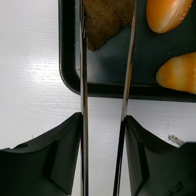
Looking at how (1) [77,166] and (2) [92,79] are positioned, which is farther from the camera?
(1) [77,166]

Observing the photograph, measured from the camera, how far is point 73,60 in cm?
23.7

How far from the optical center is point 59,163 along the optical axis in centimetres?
9.4

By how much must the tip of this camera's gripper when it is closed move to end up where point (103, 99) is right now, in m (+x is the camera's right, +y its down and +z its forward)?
(0.003, -0.015, 0.101)

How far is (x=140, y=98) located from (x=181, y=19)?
0.111 m

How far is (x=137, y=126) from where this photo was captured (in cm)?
10.9

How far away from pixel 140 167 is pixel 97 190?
25.2cm

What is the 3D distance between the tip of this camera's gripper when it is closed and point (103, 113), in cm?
10.6

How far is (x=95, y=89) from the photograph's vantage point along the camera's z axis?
9.24 inches

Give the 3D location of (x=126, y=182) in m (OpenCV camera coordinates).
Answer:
(0.051, 0.152, 0.282)

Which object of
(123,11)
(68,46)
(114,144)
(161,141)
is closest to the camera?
(161,141)

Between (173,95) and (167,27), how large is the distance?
0.298 feet

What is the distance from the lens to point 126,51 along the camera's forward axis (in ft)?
0.755

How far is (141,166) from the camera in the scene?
7.6cm

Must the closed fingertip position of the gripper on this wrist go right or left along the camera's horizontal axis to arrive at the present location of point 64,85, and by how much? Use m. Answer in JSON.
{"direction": "left", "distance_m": 0.056}

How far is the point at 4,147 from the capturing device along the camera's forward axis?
28.3 cm

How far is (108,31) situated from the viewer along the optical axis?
0.201 meters

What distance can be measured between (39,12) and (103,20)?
0.098 m

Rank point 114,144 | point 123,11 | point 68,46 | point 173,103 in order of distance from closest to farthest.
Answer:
point 123,11 → point 68,46 → point 173,103 → point 114,144

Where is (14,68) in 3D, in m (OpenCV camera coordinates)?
(-0.125, -0.044, 0.249)

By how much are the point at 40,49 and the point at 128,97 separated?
0.477 ft

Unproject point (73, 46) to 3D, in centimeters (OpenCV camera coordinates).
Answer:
(-3.4, -7.3, 23.1)

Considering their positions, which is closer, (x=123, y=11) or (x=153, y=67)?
(x=123, y=11)

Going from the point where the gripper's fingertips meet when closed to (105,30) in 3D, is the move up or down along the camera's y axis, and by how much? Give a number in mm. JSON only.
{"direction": "up", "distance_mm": 101}

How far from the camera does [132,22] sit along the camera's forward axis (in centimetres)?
20.4

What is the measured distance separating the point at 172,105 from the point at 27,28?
0.242 m

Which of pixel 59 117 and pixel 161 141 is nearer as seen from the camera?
pixel 161 141
